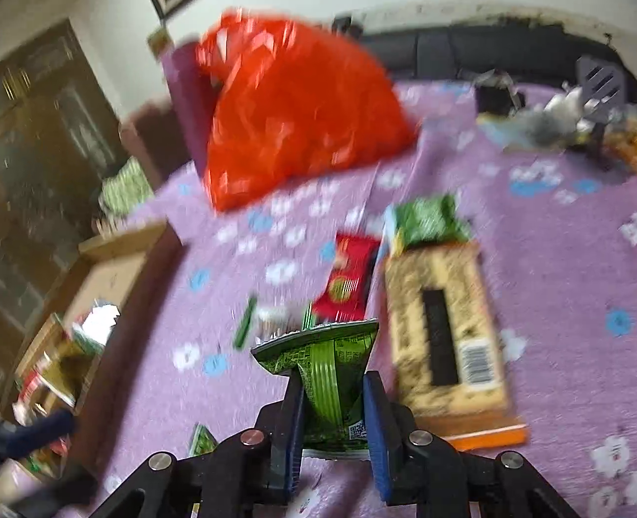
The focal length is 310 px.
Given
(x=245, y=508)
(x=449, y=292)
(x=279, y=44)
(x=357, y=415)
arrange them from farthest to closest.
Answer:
1. (x=279, y=44)
2. (x=449, y=292)
3. (x=357, y=415)
4. (x=245, y=508)

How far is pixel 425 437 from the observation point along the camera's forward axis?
72 millimetres

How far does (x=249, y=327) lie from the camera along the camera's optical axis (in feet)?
0.690

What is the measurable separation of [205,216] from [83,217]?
3131 mm

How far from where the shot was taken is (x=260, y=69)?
26.5 cm

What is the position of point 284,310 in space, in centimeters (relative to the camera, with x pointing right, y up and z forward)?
(-2.4, -3.6, 21.0)

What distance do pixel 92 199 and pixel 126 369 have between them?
2.490 m

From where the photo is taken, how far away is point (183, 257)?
1.030ft

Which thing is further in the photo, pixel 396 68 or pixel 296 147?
pixel 396 68

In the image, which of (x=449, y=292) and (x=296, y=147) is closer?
(x=449, y=292)

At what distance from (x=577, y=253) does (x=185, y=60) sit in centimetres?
48.8

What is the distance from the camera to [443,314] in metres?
0.149

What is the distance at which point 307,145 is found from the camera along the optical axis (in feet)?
1.003

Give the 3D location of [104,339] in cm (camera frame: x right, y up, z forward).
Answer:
(-19.1, -6.4, 21.4)

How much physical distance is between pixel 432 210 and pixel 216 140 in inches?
9.55

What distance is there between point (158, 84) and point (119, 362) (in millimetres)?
2853

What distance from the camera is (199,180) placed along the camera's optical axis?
45.1cm

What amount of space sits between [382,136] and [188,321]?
0.261 m

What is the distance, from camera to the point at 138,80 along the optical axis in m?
2.158

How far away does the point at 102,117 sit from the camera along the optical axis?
7.883 feet

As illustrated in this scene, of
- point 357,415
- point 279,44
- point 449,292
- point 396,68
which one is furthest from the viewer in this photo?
point 396,68

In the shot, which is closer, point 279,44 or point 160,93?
point 279,44

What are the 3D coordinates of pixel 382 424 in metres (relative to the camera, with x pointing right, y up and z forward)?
(0.019, -0.049, 0.080)
